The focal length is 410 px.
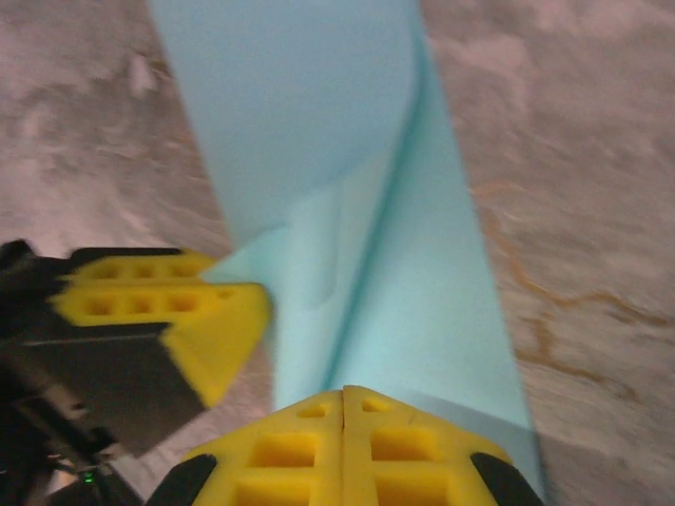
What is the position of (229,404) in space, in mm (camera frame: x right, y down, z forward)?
(-53, 73, 198)

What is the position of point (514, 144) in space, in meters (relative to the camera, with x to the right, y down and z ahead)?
(0.035, -0.022, 0.082)

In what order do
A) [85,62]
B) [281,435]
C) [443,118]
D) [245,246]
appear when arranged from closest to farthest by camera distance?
[281,435] < [443,118] < [245,246] < [85,62]

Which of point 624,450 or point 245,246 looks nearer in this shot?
point 624,450

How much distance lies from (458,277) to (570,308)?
0.96 inches

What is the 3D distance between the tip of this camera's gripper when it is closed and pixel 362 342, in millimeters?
32

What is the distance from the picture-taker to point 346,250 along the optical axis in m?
0.120

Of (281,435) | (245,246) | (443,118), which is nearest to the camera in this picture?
(281,435)

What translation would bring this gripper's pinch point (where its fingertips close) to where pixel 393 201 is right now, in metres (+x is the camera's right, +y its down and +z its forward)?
(0.013, -0.049, 0.012)

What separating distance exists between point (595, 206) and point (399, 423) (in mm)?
53

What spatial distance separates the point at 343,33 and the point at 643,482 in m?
0.119

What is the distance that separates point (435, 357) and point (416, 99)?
64mm

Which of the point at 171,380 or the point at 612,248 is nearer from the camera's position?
the point at 612,248

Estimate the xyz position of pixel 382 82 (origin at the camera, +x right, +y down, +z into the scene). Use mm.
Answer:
(11, -42, 100)

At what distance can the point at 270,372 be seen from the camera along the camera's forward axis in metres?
0.166

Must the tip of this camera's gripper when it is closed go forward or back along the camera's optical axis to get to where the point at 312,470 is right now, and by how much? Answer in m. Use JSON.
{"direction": "back", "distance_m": 0.034}

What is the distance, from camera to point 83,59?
0.228 meters

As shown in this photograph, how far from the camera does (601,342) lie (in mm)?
79

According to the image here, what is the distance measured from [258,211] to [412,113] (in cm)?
7.0

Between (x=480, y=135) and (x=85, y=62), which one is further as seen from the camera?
(x=85, y=62)

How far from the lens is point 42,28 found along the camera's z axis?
0.262 meters

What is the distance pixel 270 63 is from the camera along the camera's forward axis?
12.6 centimetres

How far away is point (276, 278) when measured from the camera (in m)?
0.144

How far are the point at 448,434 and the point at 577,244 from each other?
0.043 meters

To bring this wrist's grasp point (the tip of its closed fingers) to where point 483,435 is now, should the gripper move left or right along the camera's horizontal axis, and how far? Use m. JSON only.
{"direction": "right", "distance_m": 0.035}

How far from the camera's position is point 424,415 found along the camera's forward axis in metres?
0.076

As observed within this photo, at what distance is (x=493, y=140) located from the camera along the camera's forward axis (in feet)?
0.280
